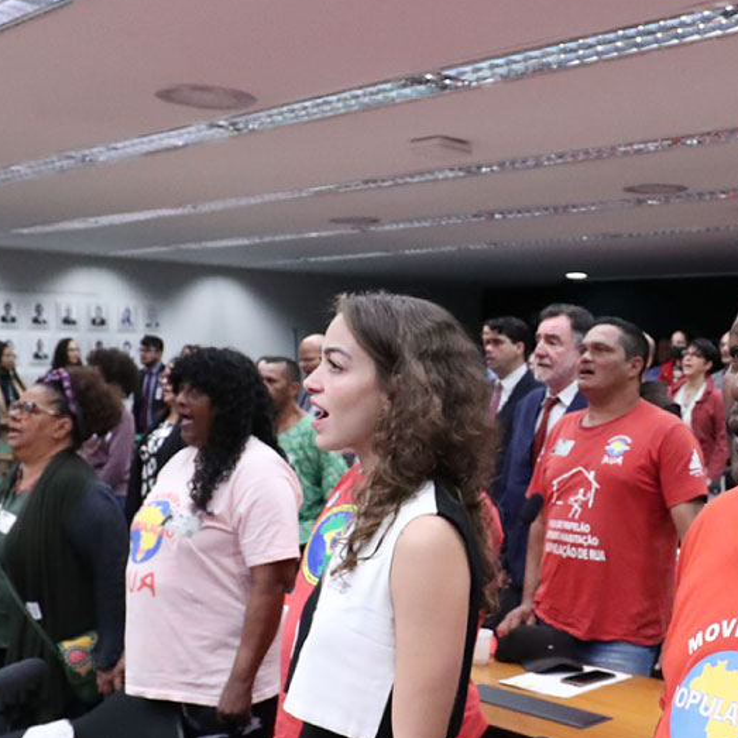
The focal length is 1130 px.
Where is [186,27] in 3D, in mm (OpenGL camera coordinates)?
(-681, 1292, -4643)

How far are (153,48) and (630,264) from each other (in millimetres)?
9543

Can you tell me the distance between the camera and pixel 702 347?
7981 millimetres

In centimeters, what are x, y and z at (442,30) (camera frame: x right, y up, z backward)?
(29, 128, -450)

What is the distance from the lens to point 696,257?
1272 centimetres

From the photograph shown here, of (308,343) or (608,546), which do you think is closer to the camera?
(608,546)

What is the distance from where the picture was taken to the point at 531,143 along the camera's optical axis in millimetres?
6647

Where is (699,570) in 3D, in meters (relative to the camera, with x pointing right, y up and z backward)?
(0.41, -0.25, -1.34)

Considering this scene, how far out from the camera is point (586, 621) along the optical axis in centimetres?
338

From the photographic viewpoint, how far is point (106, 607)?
10.4 ft

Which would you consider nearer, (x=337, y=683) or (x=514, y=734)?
(x=337, y=683)

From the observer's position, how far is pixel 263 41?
4769 mm

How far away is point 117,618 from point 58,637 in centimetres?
16

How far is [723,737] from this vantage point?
1.12 meters

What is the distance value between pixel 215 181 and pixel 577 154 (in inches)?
109

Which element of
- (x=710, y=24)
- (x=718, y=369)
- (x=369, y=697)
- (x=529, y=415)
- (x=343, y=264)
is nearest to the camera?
(x=369, y=697)

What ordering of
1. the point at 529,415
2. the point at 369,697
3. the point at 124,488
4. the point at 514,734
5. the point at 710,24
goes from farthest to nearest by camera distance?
the point at 124,488 → the point at 529,415 → the point at 710,24 → the point at 514,734 → the point at 369,697

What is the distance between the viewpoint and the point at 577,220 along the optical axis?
993 cm

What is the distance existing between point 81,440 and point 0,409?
4.70 meters

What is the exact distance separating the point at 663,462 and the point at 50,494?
177 centimetres

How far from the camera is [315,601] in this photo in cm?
184

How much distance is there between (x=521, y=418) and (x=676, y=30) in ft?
6.00

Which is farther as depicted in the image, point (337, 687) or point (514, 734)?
point (514, 734)
